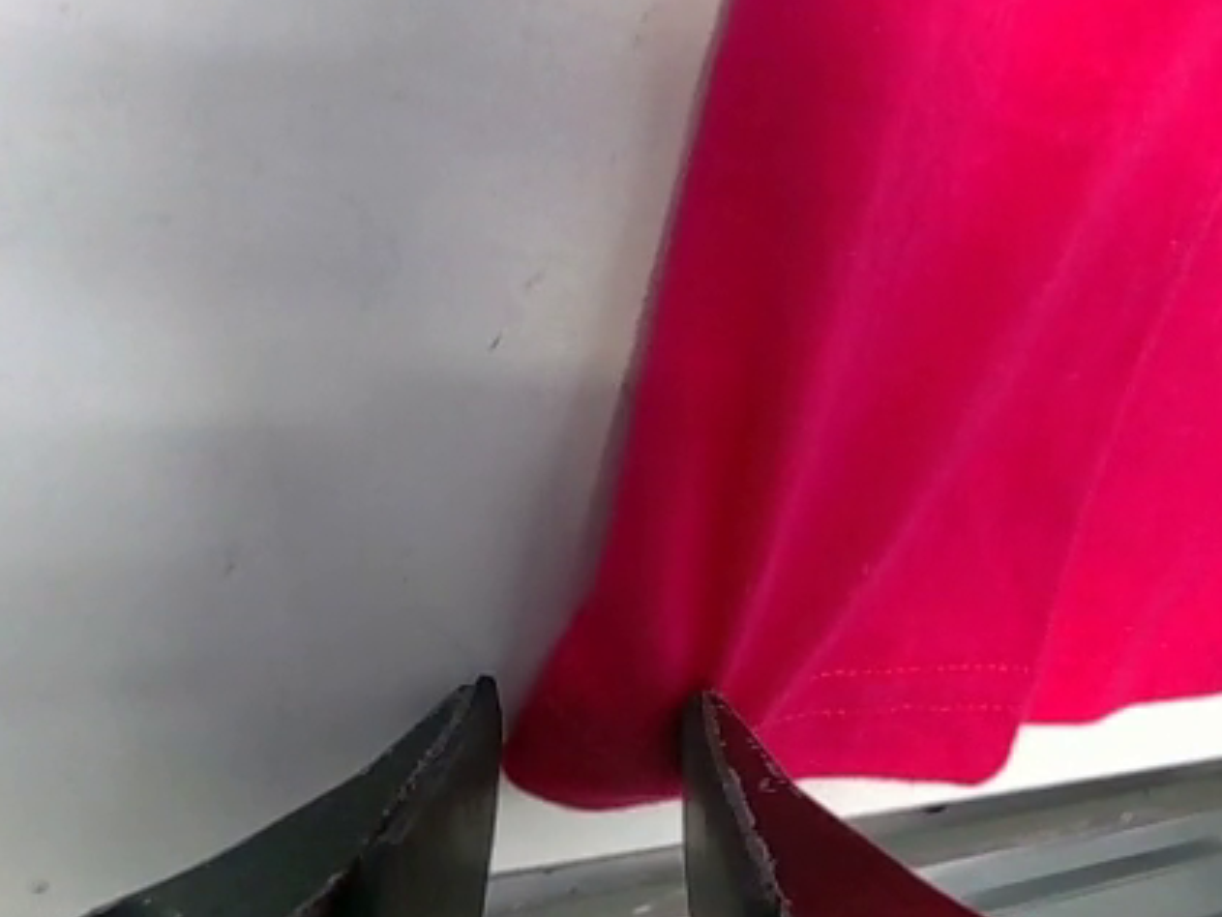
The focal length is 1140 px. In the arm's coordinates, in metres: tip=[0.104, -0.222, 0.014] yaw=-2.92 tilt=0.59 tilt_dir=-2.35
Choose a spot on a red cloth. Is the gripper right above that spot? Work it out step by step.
Red cloth: pixel (1078, 169)
Spot straight below the gripper: (586, 711)
Gap right in the image ~ 0.068 m
Gap up in the image ~ 0.062 m
Image right, in the arm's axes = (cos(yaw), sin(yaw)) = (cos(-2.92), sin(-2.92)) = (-0.976, -0.220)
Image up, in the arm's axes = (-sin(yaw), cos(yaw)) = (0.220, -0.976)
Move = gap right * image right + gap up * image up = 0.068 * (-0.976, -0.220) + 0.062 * (0.220, -0.976) = (-0.053, -0.075) m
Goal = tip + move = (0.104, -0.222) + (-0.053, -0.075) = (0.051, -0.297) m
Length of the move = sqrt((-0.053)**2 + (-0.075)**2) = 0.092 m
Lined up (within 0.02 m)? 0.092 >= 0.02, so no
